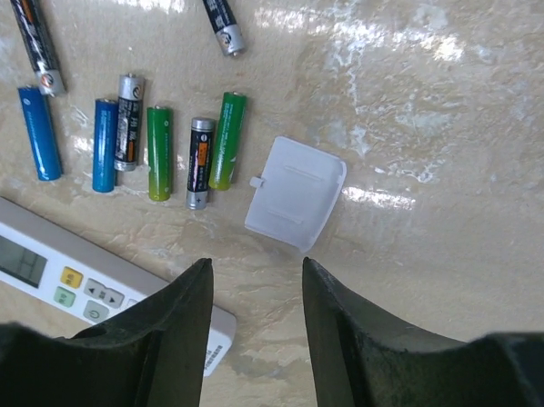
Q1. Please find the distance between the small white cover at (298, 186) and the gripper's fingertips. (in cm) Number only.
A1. 4.5

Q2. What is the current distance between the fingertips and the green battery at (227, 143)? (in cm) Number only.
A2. 5.5

